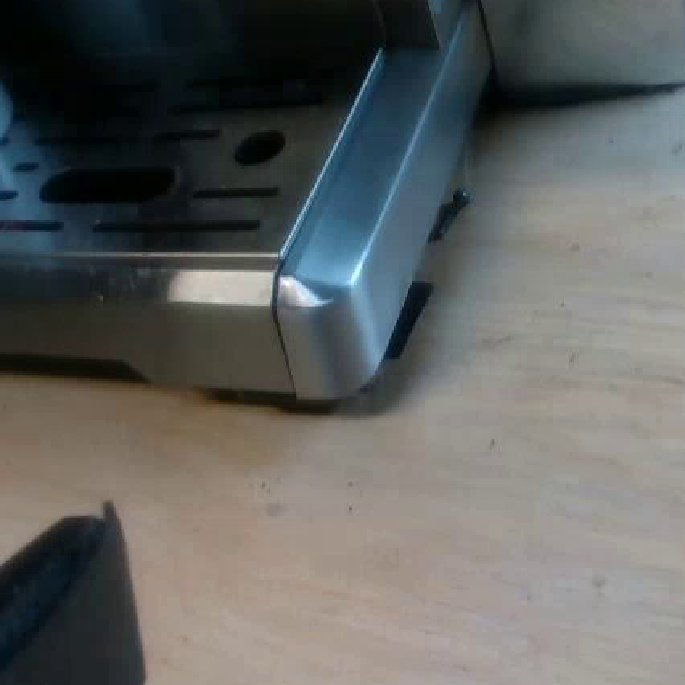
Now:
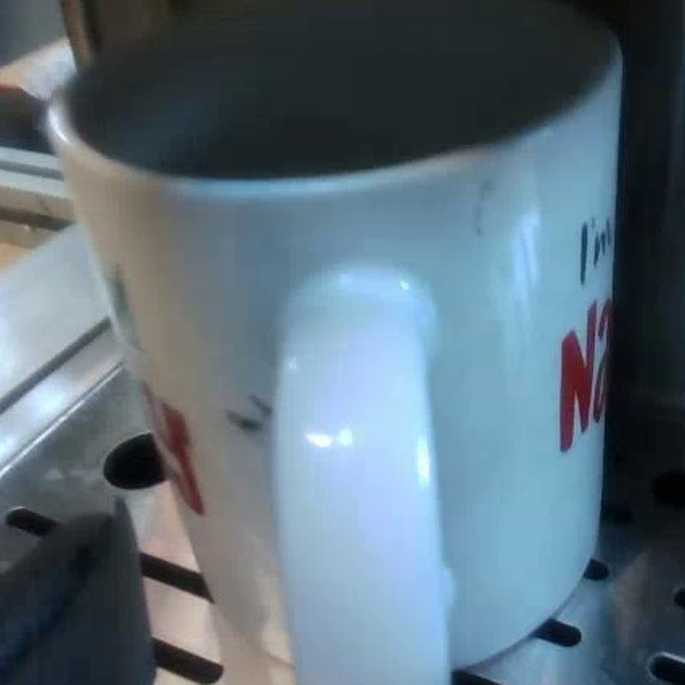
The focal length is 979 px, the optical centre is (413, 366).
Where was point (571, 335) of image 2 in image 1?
out of view
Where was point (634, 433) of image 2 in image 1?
[40, 82]
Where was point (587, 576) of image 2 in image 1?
out of view
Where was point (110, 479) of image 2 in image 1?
out of view
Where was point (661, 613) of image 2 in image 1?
[25, 152]
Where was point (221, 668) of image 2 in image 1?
out of view
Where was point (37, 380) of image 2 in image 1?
out of view
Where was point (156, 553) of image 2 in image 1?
out of view
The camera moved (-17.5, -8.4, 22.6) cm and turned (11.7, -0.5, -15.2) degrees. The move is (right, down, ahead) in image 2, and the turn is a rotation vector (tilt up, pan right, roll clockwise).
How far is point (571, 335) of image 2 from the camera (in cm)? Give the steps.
Same point in image 1: out of view, so can't triangulate
Depth ~ 14.1 cm
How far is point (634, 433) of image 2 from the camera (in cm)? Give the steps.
Same point in image 1: (40, 82)
Lens distortion: small
Without the rotation = (40, 82) rotated by (-11.7, 0.5, 15.2) degrees = (124, 206)
Disparity in x = 124 - 634 = -510 px
Pixels from centre = 124 - 413 = -289 px
Depth = (focal length * move right - pixels from centre * move ahead) / disparity = (979 * (-17.5) - (-289) * 22.6) / (-510) = (-17132.5 - (-6531.4)) / (-510) = -10601.1 / (-510) = 20.8 cm
